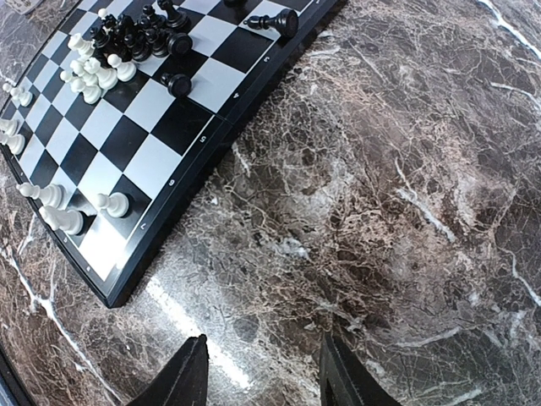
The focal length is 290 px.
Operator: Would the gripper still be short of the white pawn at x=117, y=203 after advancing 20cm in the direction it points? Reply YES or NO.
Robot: NO
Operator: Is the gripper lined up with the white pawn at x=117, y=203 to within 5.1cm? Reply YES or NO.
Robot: NO
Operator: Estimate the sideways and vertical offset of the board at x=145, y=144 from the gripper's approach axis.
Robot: left 8cm; up 5cm
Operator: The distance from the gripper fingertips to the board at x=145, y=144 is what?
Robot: 14cm
